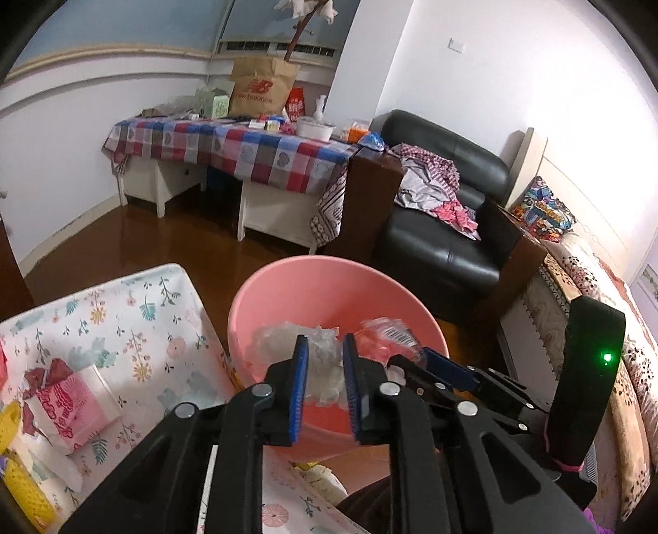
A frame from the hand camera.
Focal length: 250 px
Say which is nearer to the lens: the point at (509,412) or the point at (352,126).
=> point at (509,412)
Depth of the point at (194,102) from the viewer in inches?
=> 38.3
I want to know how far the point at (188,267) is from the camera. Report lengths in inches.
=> 36.8
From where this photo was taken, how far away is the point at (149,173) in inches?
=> 38.8
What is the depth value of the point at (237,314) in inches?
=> 8.1
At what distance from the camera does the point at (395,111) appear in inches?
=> 44.6
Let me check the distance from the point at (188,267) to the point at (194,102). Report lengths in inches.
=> 35.7
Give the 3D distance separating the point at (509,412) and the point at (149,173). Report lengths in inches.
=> 58.8
